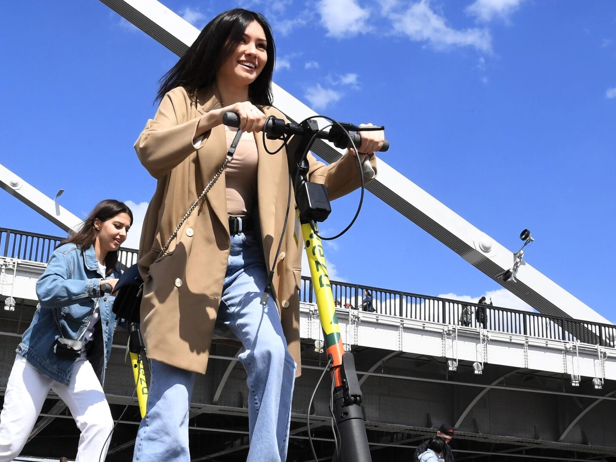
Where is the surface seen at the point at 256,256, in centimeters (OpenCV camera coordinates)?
(-20, 10, 319)

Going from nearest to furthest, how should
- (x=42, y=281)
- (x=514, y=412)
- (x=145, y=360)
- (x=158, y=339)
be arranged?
(x=158, y=339)
(x=42, y=281)
(x=145, y=360)
(x=514, y=412)

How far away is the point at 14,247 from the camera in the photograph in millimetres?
21172

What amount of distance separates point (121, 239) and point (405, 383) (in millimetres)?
22065

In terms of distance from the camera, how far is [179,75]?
3534mm

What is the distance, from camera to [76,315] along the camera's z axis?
5.36 m

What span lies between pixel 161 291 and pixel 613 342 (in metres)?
28.8

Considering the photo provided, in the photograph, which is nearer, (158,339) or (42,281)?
(158,339)

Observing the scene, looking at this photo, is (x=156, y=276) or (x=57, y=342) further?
(x=57, y=342)

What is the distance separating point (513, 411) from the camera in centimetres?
2800

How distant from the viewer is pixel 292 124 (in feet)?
9.79

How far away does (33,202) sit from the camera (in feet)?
122

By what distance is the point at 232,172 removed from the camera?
10.8 ft

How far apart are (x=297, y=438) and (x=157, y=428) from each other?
30729 millimetres

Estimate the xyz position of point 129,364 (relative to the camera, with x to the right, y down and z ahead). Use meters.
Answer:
(-5.06, 3.80, 23.44)

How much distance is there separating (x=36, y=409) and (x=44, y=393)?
13 centimetres

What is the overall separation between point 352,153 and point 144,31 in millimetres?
30543

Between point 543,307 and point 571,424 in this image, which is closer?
point 571,424

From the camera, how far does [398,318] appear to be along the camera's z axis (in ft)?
78.9

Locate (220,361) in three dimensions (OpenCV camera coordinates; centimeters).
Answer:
(-257, 385, 2440)

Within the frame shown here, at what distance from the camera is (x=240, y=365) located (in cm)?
2440

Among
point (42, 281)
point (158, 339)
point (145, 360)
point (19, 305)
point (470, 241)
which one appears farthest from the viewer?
point (470, 241)

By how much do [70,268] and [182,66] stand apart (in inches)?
94.6
